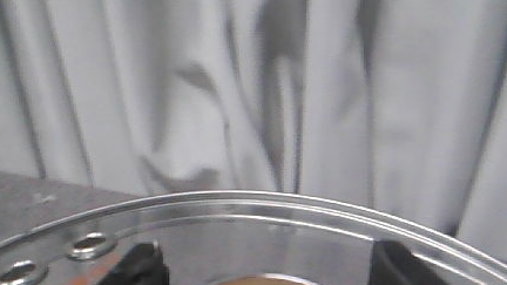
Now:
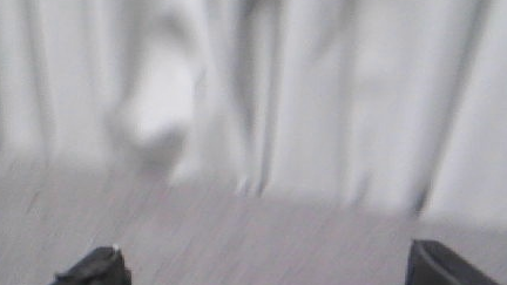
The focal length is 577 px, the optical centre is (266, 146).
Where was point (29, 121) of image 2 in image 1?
[70, 153]
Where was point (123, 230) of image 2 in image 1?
hidden
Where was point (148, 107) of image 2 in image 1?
[182, 147]
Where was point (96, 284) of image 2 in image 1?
on the gripper
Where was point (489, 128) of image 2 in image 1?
out of view
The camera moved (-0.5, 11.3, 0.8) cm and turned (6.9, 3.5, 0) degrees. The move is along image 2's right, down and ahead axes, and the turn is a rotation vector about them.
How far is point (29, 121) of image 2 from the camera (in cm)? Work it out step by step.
In image 1: (70, 153)
Lens distortion: small
Without the rotation = (70, 153) rotated by (-6.9, -3.5, 0) degrees = (28, 224)
Disparity in y = 224 - 121 = 103 px
Pixels from centre = 224 - 146 = 78 px
Depth = (focal length * move down - pixels from centre * move ahead) / disparity = (577 * 11.3 - 78 * 0.8) / 103 = (6520.1 - 62.4) / 103 = 6457.7 / 103 = 62.7 cm
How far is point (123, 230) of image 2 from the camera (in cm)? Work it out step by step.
In image 1: hidden, so can't triangulate
Depth ~ 50.5 cm
